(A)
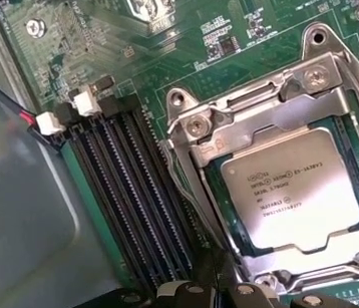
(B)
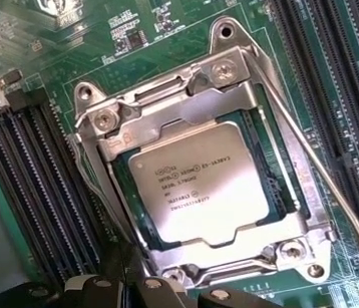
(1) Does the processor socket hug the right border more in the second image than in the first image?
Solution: No.
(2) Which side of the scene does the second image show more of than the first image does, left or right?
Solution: Right.
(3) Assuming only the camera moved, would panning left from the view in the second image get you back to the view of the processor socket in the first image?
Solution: Yes.
